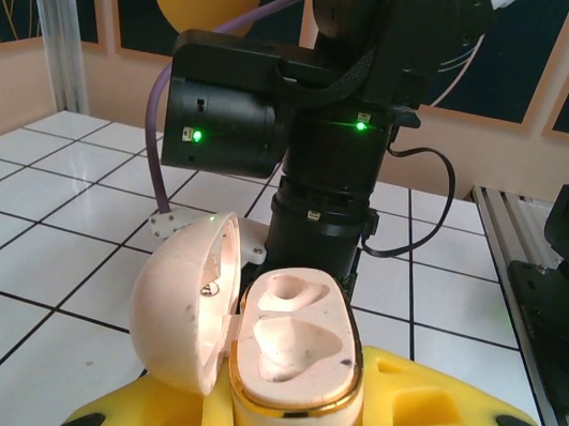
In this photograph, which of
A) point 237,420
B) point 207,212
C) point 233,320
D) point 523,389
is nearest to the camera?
point 237,420

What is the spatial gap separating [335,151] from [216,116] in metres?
0.065

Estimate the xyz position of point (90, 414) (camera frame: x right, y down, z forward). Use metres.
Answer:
(-0.029, 0.030, 0.063)

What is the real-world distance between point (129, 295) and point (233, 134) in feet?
0.775

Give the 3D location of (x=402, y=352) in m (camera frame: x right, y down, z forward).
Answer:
(0.102, 0.121, 0.364)

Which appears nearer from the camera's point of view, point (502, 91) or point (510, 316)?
point (510, 316)

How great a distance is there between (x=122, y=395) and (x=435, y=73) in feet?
0.594

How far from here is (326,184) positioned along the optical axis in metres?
0.232

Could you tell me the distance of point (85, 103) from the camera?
0.785m

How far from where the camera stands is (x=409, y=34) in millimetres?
179

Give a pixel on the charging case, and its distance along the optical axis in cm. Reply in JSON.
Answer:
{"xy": [290, 384], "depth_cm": 6.4}

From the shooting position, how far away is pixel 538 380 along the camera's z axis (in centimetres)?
35.4

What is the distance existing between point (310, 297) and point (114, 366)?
10.95 inches

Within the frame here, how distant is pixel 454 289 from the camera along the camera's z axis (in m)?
0.448

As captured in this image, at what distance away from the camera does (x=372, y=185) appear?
244 mm

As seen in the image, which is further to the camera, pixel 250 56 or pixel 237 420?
pixel 250 56

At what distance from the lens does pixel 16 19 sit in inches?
25.64

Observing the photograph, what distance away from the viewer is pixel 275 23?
64.8 centimetres
